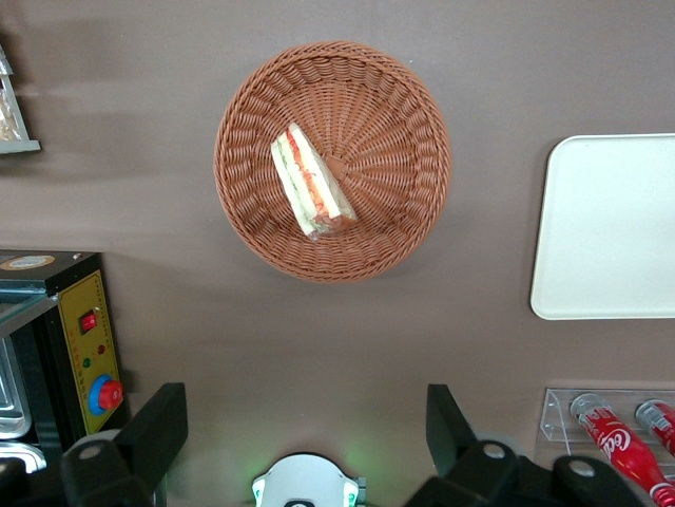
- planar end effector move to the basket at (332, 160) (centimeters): right 0.4, then up 11.8
